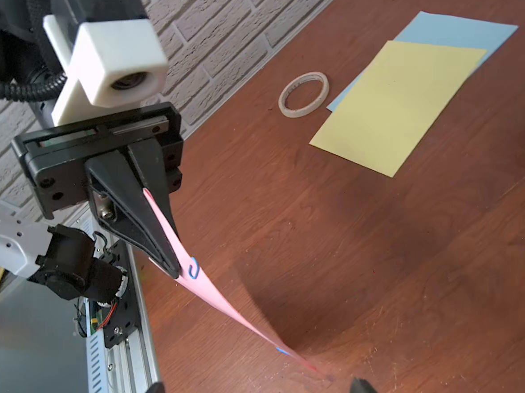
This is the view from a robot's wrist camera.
Quick one: is the yellow paper sheet at (410, 82) under 15 centimeters wide?
Answer: no
I want to know how far the yellow paper sheet at (410, 82) is from the camera.
Answer: ~42.8 centimeters
Tell me the distance between the camera and the light blue sheet at (440, 30).
Answer: ~44.4 centimeters
